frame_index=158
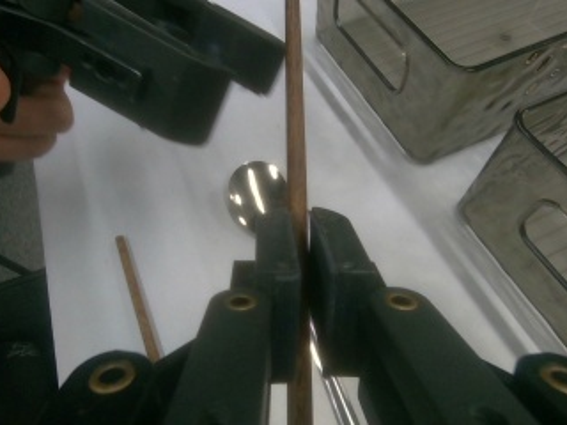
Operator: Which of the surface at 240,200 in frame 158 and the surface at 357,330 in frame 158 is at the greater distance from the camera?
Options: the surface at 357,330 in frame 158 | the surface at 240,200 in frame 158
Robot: the surface at 240,200 in frame 158
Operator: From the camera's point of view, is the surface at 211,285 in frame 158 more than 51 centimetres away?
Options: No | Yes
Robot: No
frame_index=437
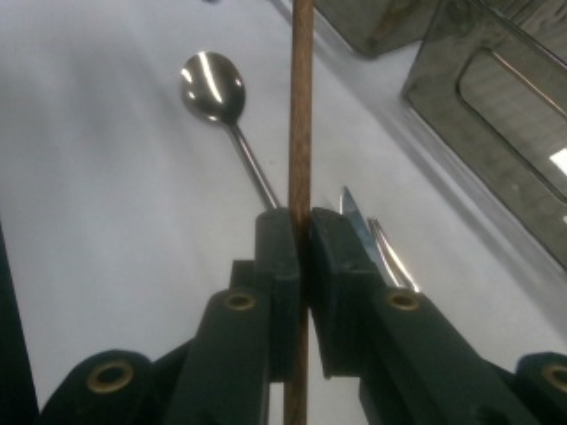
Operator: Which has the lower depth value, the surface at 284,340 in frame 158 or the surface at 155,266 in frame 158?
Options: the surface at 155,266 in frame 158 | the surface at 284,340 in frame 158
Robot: the surface at 284,340 in frame 158
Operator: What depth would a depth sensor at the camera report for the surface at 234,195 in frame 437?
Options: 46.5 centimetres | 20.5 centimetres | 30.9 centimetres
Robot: 20.5 centimetres
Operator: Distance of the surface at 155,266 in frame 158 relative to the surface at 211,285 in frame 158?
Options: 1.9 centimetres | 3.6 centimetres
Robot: 3.6 centimetres
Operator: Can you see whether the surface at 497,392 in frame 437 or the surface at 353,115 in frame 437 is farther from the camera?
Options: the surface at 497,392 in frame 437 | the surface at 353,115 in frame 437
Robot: the surface at 353,115 in frame 437
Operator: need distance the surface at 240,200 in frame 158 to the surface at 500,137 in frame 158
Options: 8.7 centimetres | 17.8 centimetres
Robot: 17.8 centimetres
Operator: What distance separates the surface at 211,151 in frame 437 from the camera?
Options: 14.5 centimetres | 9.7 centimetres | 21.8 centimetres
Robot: 21.8 centimetres
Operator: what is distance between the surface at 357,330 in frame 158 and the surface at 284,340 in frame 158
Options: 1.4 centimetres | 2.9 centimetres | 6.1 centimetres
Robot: 1.4 centimetres
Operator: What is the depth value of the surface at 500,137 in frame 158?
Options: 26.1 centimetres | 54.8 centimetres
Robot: 26.1 centimetres
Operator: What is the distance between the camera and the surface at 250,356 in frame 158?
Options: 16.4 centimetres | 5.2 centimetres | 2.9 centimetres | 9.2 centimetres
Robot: 5.2 centimetres
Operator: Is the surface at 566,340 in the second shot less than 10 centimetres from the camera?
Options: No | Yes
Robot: No
